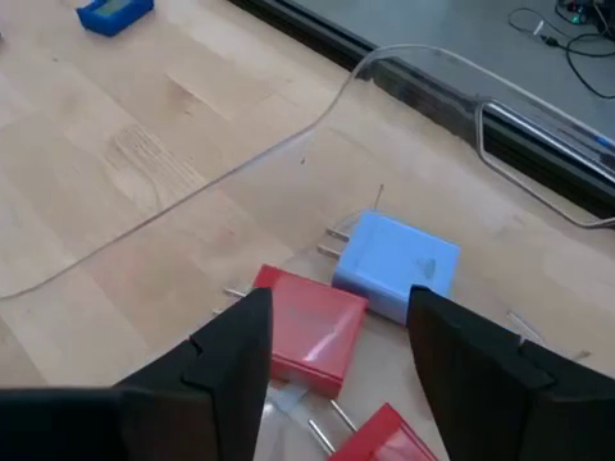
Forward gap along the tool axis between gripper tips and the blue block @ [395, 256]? 0.10 metres
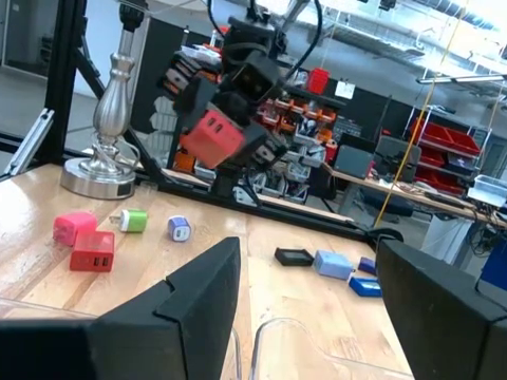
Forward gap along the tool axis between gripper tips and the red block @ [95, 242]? 0.26 metres
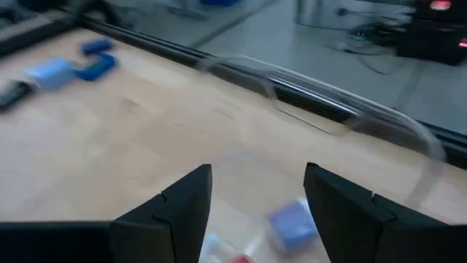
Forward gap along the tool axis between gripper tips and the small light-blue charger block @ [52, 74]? 0.28 metres
